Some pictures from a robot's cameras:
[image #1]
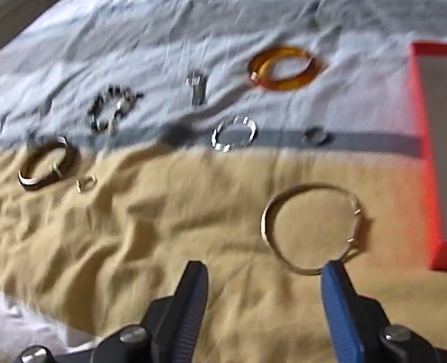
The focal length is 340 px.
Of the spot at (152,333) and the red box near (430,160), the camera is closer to the spot at (152,333).
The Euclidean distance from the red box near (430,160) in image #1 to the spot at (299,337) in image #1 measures 5in.
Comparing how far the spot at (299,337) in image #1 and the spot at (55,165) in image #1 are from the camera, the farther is the spot at (55,165) in image #1.
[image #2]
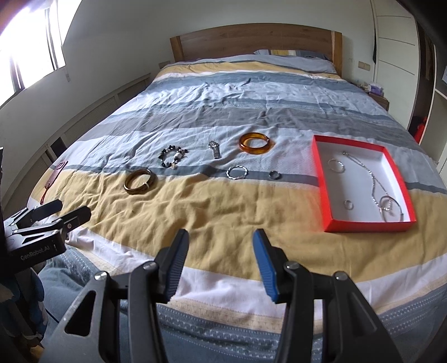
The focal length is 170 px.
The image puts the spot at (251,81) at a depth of 33in.
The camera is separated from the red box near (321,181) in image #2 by 10in.
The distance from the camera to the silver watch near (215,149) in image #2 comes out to 15in.
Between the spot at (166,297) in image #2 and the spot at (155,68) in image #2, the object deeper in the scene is the spot at (155,68) in image #2.
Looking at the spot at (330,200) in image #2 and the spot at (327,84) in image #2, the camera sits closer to the spot at (330,200) in image #2.
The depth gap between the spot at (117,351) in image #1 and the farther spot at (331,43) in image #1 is 11in.
